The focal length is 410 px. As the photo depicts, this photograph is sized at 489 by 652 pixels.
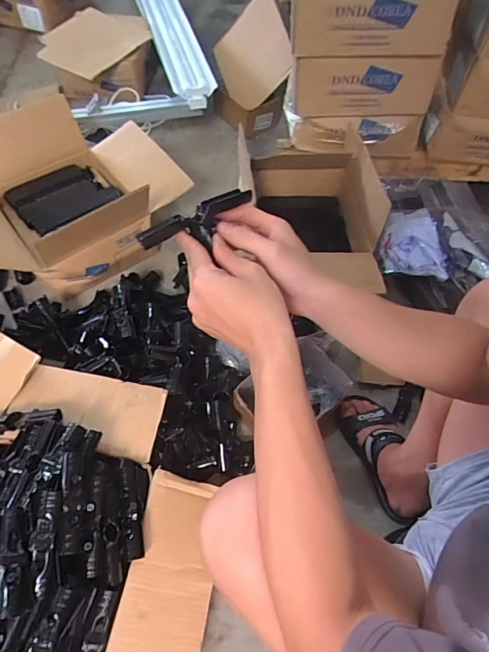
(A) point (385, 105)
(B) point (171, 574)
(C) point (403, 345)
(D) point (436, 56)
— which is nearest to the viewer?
(C) point (403, 345)

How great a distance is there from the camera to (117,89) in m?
1.33

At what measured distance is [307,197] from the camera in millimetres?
1181

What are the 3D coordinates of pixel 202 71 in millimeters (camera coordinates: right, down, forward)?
(-118, -709, 1140)

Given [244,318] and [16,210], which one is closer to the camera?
[244,318]

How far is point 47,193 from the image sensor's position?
103.4 centimetres

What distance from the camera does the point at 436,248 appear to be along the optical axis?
989 millimetres

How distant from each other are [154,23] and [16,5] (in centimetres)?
61.4

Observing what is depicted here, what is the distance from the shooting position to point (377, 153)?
106.6cm

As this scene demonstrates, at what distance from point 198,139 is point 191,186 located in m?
0.48

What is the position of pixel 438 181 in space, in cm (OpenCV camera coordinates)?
(55.5, -41.5, 117.2)

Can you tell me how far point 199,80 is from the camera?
1.13 meters

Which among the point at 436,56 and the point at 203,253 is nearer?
the point at 203,253

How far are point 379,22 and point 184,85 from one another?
0.53m

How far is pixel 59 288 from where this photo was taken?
95.0 cm

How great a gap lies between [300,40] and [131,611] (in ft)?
3.50

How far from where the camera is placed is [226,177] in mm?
1242

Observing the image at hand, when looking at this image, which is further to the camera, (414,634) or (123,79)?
(123,79)

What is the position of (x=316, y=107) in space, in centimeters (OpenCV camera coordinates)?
(16.9, -51.4, 96.5)

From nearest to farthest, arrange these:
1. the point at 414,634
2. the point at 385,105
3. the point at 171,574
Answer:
the point at 414,634
the point at 171,574
the point at 385,105

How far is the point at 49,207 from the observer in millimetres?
1036

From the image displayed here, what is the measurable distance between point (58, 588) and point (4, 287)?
710 millimetres

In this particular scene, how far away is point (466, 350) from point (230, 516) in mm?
308
